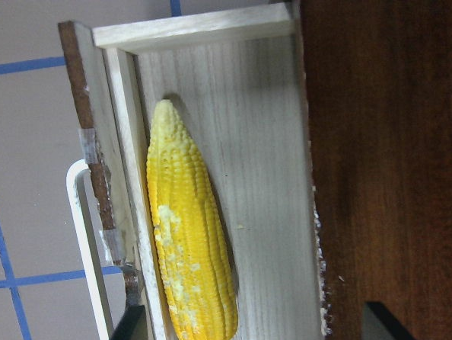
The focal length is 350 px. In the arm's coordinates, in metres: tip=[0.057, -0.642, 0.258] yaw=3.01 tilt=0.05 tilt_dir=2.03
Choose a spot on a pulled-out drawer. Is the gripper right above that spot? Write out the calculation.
Pulled-out drawer: at (268, 152)
Spot straight below the gripper: (235, 225)
Error right in the image ≈ 0.028 m
Error up in the image ≈ 0.062 m
Image right, in the arm's axes = (cos(yaw), sin(yaw)) = (cos(3.01), sin(3.01)) = (-0.991, 0.131)
Image up, in the arm's axes = (-sin(yaw), cos(yaw)) = (-0.131, -0.991)
Move = error right * image right + error up * image up = 0.028 * (-0.991, 0.131) + 0.062 * (-0.131, -0.991) = (-0.036, -0.058) m
Target = tip + move = (0.057, -0.642) + (-0.036, -0.058) = (0.021, -0.700) m
Length of the move = sqrt((-0.036)^2 + (-0.058)^2) = 0.068 m
Lined up (within 0.02 m)? 0.068 >= 0.02, so no
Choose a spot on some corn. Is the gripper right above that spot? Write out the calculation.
Corn: at (192, 259)
Spot straight below the gripper: (235, 225)
Error right in the image ≈ -0.034 m
Error up in the image ≈ -0.012 m
Image right, in the arm's axes = (cos(yaw), sin(yaw)) = (cos(3.01), sin(3.01)) = (-0.991, 0.131)
Image up, in the arm's axes = (-sin(yaw), cos(yaw)) = (-0.131, -0.991)
Move = error right * image right + error up * image up = -0.034 * (-0.991, 0.131) + (-0.012) * (-0.131, -0.991) = (0.035, 0.007) m
Target = tip + move = (0.057, -0.642) + (0.035, 0.007) = (0.092, -0.635) m
Length of the move = sqrt(0.035^2 + 0.007^2) = 0.036 m
Lined up (within 0.02 m)? 0.036 >= 0.02, so no
